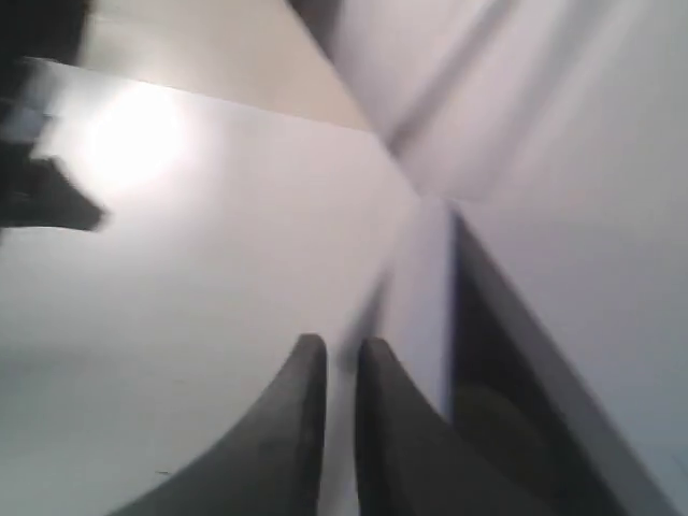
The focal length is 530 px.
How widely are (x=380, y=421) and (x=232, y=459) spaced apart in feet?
0.08

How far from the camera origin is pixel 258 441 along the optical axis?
0.07 m

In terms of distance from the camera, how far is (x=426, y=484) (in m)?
0.07

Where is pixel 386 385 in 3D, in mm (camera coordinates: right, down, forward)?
(8, 26, 93)

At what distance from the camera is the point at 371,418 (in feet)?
0.29

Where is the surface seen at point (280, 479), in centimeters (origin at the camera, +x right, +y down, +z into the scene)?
(-0.8, 2.9, 6.5)

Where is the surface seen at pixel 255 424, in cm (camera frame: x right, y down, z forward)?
(-1.3, 2.8, 8.1)

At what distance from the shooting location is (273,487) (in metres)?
0.06

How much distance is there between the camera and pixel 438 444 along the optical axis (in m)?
0.08

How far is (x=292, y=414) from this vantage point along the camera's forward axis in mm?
82

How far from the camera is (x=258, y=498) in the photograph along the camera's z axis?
6.0 cm

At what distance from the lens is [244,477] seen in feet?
0.21

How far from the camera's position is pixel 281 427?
0.259 ft

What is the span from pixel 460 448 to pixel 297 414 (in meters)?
0.03
